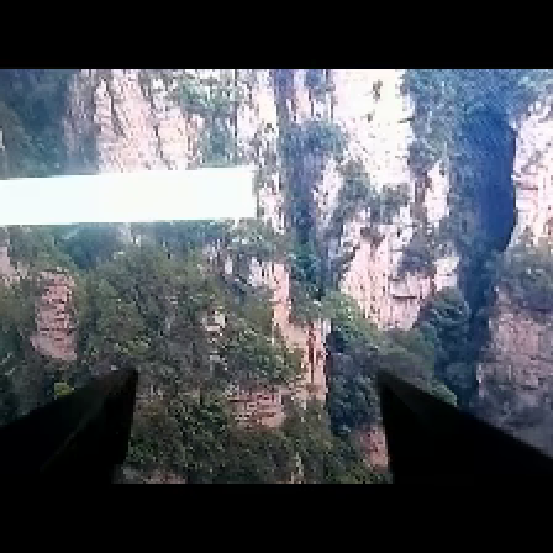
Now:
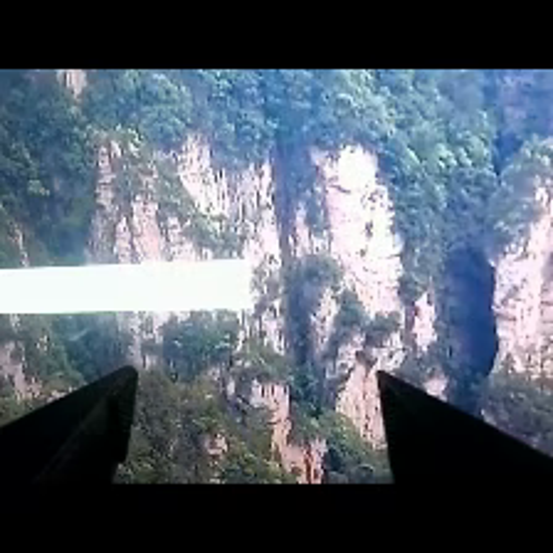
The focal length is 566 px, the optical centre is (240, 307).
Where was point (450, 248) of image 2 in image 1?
[467, 109]
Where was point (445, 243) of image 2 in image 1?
[462, 104]
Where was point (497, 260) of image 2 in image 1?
[519, 122]
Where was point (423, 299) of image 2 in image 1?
[435, 169]
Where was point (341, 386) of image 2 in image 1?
[346, 265]
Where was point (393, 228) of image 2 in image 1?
[404, 88]
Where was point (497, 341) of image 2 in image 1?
[515, 214]
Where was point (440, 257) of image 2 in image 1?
[456, 121]
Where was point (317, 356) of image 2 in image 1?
[319, 234]
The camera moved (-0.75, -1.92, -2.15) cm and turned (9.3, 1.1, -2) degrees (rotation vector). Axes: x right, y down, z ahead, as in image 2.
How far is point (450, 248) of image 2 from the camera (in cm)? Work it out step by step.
Same point in image 1: (467, 109)
Lens distortion: small
Without the rotation = (467, 109) rotated by (-9.3, -1.1, 2) degrees = (450, 216)
Parallax in y = 216 - 248 = -32 px
Pixels from centre = 216 - 307 = -91 px
Depth = (focal length * move down - pixels from centre * move ahead) / parallax = (566 * (-1.92) - (-91) * (-2.15)) / (-32) = (-1086.72 - 195.65) / (-32) = -1282.37 / (-32) = 40.1 cm
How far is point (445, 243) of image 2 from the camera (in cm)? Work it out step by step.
Same point in image 1: (462, 104)
Lens distortion: small
Without the rotation = (462, 104) rotated by (-9.3, -1.1, 2) degrees = (446, 211)
Parallax in y = 211 - 243 = -32 px
Pixels from centre = 211 - 307 = -96 px
Depth = (focal length * move down - pixels from centre * move ahead) / parallax = (566 * (-1.92) - (-96) * (-2.15)) / (-32) = (-1086.72 - 206.4) / (-32) = -1293.12 / (-32) = 40.4 cm
